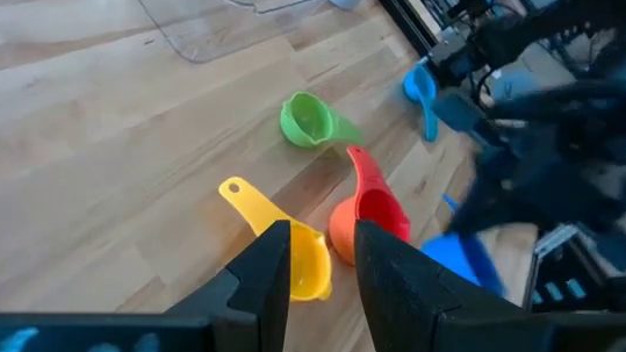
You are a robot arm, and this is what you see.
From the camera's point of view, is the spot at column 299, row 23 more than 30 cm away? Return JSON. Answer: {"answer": true}
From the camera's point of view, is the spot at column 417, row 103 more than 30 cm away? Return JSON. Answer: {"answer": true}
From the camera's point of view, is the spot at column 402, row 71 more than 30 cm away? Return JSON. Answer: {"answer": true}
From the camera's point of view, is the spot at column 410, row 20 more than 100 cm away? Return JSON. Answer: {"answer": false}
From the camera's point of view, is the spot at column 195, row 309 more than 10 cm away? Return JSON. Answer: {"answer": false}
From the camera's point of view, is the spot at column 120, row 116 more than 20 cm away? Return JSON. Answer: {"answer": true}
